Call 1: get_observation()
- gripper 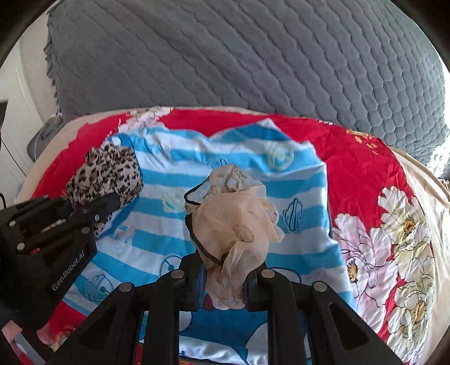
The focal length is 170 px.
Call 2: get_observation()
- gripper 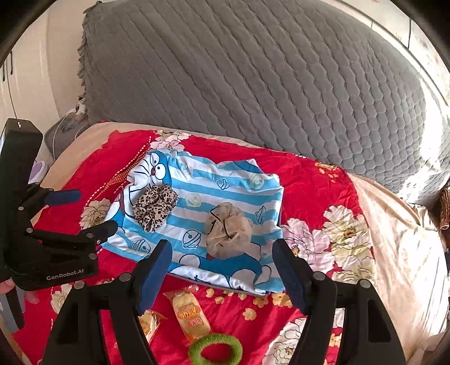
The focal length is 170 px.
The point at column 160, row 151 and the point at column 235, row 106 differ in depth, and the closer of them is the point at column 160, row 151.
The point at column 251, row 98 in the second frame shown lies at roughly 0.458 m from the camera.
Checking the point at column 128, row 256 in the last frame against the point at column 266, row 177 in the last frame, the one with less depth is the point at column 128, row 256 in the last frame.
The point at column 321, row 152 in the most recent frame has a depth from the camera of 0.521 m.
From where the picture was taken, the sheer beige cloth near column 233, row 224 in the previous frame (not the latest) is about 0.082 m away.
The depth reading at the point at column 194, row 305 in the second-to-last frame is 0.063 m.
